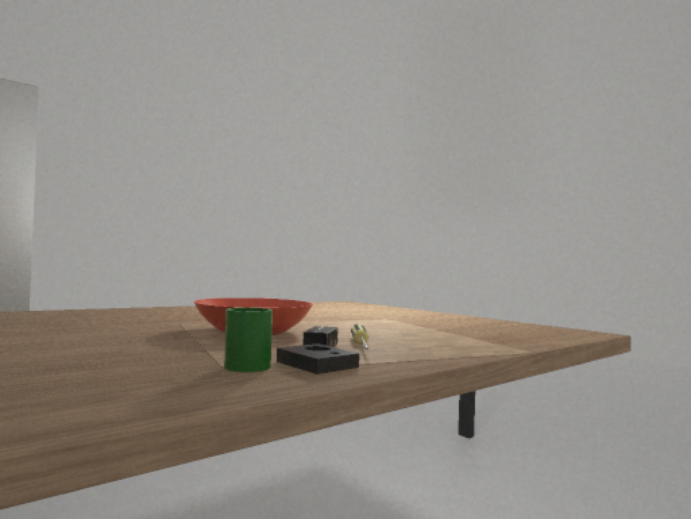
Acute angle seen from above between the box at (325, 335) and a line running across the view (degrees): 80
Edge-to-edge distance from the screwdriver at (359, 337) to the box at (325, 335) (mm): 21
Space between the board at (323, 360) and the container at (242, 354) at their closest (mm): 16
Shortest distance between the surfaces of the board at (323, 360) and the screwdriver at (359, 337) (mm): 43
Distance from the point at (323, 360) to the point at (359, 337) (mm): 175
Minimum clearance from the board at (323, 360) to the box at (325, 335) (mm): 30
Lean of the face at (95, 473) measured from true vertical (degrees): 0
